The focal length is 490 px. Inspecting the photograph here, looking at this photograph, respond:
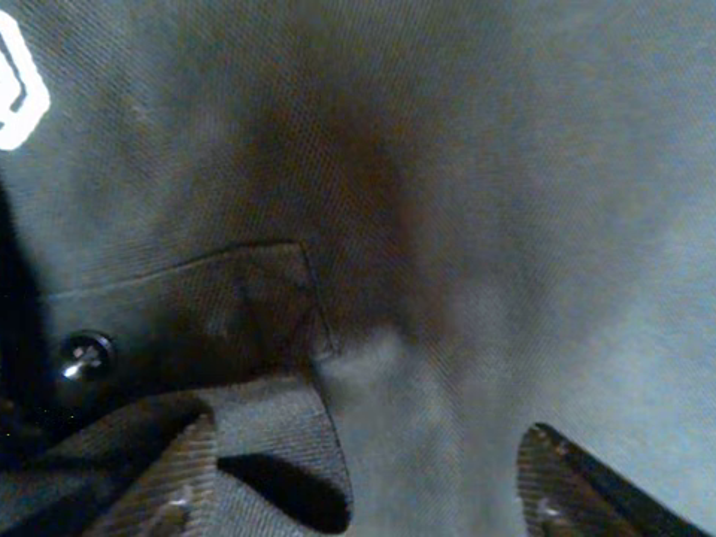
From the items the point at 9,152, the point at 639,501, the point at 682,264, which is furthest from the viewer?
the point at 682,264

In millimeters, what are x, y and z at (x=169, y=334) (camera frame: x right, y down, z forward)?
(-38, 13, 97)

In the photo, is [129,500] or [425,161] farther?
[425,161]

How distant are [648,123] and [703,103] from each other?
0.012 meters

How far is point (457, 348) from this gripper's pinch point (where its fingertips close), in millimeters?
28

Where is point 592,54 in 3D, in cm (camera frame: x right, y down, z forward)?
(4.6, -4.2, 9.4)

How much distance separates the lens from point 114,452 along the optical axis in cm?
8.7

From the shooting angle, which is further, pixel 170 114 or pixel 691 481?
pixel 691 481

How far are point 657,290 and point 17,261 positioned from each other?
0.132 meters

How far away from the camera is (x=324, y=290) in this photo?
0.100 m

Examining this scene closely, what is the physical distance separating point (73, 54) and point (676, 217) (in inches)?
4.78

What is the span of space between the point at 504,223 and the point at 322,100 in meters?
0.044

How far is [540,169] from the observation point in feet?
0.326

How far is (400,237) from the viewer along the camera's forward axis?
99mm

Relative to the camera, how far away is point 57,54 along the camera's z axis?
0.265 feet

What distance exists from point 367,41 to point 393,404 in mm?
75

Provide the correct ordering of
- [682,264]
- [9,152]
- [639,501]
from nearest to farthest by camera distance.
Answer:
[639,501] < [9,152] < [682,264]

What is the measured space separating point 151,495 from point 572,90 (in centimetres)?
10.4

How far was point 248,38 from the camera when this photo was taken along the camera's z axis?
0.284ft

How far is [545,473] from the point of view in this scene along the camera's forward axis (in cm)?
8.2

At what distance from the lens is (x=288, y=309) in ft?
0.325

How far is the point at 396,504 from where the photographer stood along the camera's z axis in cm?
11.9

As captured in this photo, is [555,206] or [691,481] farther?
[691,481]

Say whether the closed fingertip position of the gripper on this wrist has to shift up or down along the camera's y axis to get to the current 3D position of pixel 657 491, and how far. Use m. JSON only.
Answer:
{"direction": "down", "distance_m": 0.025}

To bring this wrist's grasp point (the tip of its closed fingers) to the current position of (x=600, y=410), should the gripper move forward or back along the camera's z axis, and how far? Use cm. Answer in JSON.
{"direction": "forward", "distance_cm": 2.2}

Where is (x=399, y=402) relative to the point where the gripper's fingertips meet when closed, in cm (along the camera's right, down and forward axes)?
(0.8, -0.4, 1.4)

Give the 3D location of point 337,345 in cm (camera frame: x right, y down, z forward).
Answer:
(-0.4, 1.6, 10.2)
